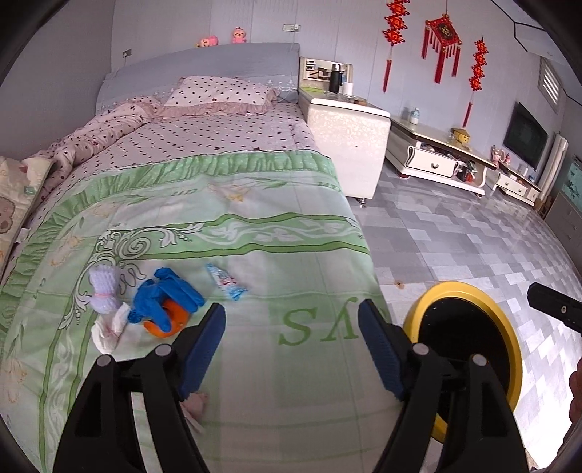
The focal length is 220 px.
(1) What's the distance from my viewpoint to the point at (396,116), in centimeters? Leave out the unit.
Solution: 192.2
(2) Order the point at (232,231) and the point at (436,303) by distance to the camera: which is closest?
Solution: point at (436,303)
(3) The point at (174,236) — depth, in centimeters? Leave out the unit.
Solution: 38.5
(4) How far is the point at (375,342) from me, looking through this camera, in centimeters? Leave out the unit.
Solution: 9.2
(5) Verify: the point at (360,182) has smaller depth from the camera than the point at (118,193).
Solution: no
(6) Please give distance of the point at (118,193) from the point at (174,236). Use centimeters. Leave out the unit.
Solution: 35.3
